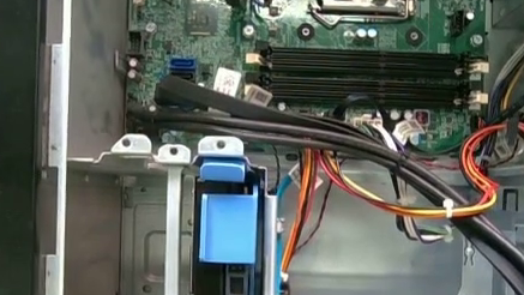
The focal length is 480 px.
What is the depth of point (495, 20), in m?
0.33
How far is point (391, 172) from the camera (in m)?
0.27
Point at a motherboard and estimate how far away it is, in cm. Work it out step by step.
Location: (324, 5)
Opposite edges: (130, 19), (486, 28)
Size in the image = √((486 − 130)² + (28 − 19)²) = 356 px
Real size ≈ 24.5 cm
Distance = focal length × real size ÷ size in the image = 480 × 24.5 ÷ 356 = 33.0 cm
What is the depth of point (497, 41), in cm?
33.6
